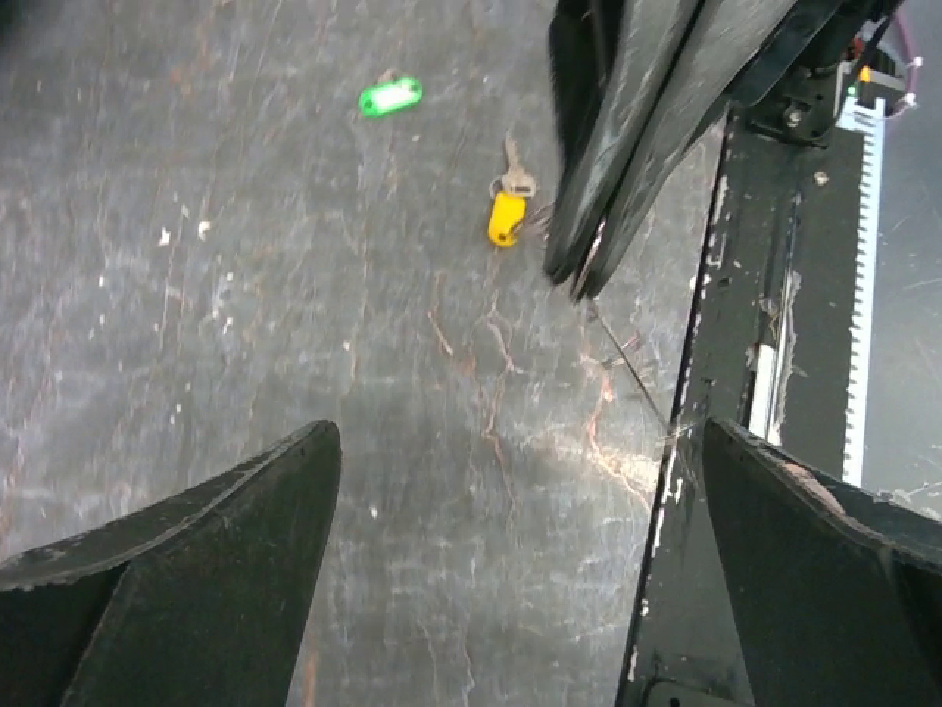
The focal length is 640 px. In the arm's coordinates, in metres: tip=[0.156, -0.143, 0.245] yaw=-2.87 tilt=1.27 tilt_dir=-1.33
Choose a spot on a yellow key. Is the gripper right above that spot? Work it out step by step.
Yellow key: at (510, 205)
Where the gripper would land: (484, 541)
Offset right in the picture ≈ 0.015 m
Offset up in the picture ≈ 0.228 m
Picture right, in the arm's axes = (cos(yaw), sin(yaw)) = (cos(-2.87), sin(-2.87)) = (-0.963, -0.268)
Picture up, in the arm's axes = (-sin(yaw), cos(yaw)) = (0.268, -0.963)
Move = offset right × picture right + offset up × picture up = 0.015 × (-0.963, -0.268) + 0.228 × (0.268, -0.963) = (0.047, -0.224) m
New position = tip + move = (0.156, -0.143) + (0.047, -0.224) = (0.203, -0.367) m
Distance to move = √(0.047² + (-0.224)²) = 0.229 m
Lined up (within 0.02 m)? 0.229 ≥ 0.02, so no
